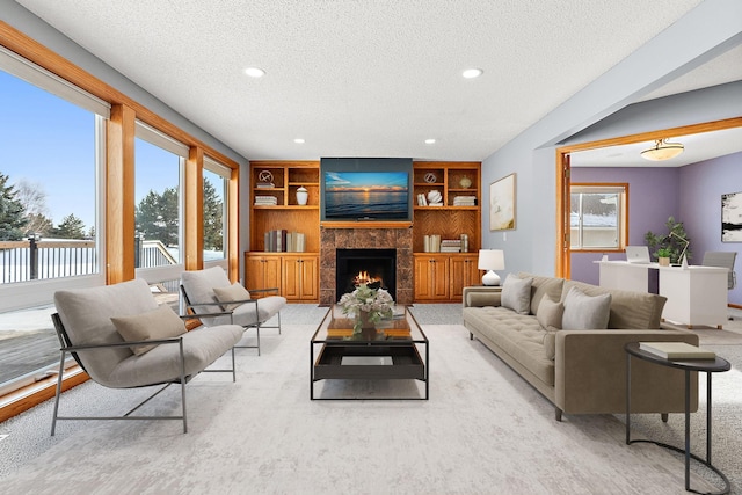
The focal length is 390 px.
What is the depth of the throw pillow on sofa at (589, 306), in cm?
267.0
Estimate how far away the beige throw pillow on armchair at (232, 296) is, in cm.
399.9
